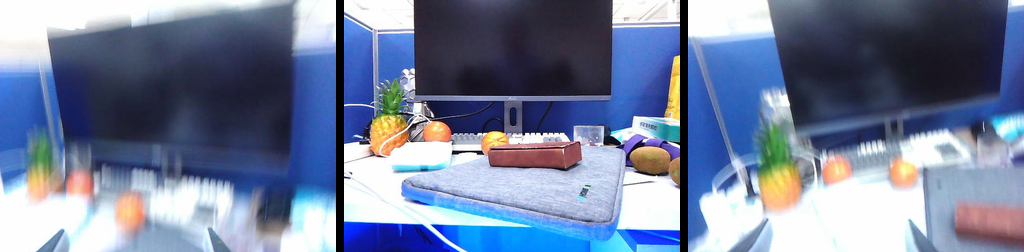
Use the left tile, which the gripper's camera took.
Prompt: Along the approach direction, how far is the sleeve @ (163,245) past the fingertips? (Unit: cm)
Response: 25.0

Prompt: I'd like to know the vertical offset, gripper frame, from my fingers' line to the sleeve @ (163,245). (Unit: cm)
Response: down by 37.1

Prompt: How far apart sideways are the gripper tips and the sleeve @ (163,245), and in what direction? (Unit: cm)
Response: right by 0.9

